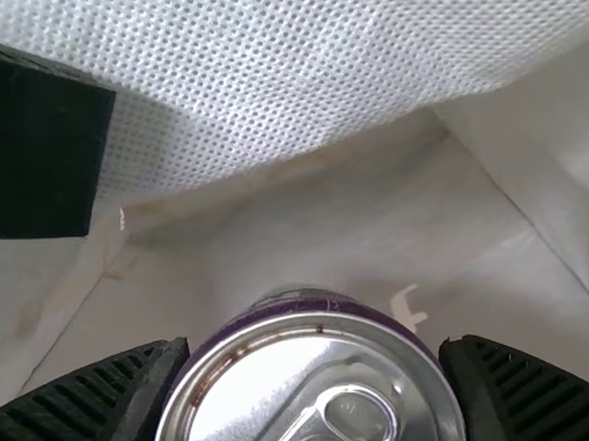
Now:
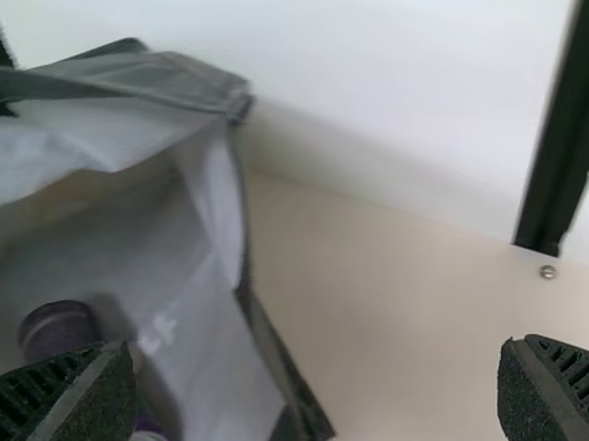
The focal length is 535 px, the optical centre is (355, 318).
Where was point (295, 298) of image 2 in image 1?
[581, 322]
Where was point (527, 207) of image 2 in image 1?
out of view
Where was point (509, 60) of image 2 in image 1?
out of view
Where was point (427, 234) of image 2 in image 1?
out of view
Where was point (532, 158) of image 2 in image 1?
out of view
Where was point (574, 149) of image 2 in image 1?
out of view
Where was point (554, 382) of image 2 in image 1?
on the gripper
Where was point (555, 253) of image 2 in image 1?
out of view
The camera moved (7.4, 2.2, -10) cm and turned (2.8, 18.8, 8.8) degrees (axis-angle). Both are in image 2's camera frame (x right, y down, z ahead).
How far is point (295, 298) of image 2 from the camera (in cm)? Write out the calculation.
Same point in image 1: (581, 322)
Lens distortion: small
Without the rotation = (581, 322) rotated by (-2.8, -18.8, -8.8) degrees = (394, 328)
Parallax in x = 394 - 295 = 99 px
Pixels from centre = 394 - 355 = 39 px
Depth = (focal length × move right - pixels from centre × move ahead) / parallax = (535 × 7.4 - 39 × (-10)) / 99 = (3959 - (-390)) / 99 = 4349 / 99 = 43.9 cm
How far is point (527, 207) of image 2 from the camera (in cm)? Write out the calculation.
Same point in image 1: out of view, so can't triangulate
Estimated depth ≈ 41.6 cm
